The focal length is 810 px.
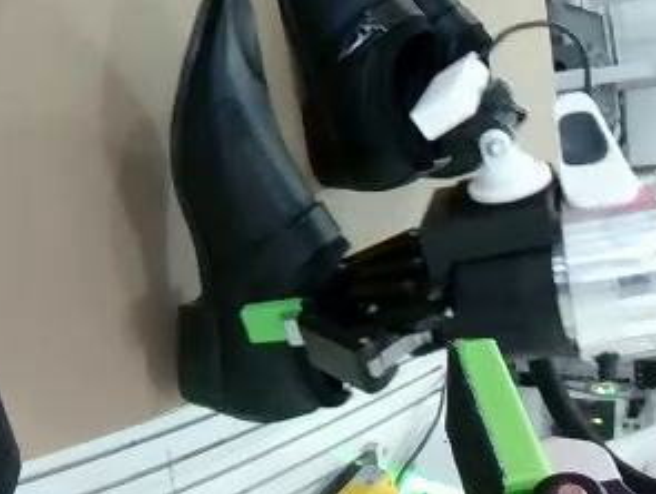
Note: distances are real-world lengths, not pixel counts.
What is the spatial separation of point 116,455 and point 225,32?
0.392m

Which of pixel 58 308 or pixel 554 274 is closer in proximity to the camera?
pixel 554 274

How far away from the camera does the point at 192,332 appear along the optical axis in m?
0.504

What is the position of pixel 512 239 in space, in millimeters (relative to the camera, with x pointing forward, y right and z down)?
(380, 88, -3)

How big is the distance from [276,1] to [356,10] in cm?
6.8

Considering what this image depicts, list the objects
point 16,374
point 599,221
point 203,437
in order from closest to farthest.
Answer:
point 599,221 → point 16,374 → point 203,437

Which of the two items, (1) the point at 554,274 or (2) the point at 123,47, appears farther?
(2) the point at 123,47

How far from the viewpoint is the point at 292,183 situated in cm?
45.6

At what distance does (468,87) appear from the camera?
0.379 m

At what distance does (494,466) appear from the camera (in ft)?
0.393

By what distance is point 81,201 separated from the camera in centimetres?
46.9

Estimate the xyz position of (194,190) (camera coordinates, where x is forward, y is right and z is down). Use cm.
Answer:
(46.4, -7.7, -3.2)

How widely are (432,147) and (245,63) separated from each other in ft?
0.687

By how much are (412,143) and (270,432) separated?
1.180 feet

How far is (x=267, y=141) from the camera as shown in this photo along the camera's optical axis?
0.451 meters

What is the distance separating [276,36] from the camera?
1.998 ft

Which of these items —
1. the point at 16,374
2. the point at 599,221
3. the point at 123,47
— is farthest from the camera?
the point at 123,47

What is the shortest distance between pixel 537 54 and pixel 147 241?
0.666 m

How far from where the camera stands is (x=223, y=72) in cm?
44.1

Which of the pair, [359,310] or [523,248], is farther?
[359,310]

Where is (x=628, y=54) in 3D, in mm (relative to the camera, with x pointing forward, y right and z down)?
(3928, 1578, -950)

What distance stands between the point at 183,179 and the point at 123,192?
0.051 metres

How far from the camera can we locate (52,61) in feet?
1.471
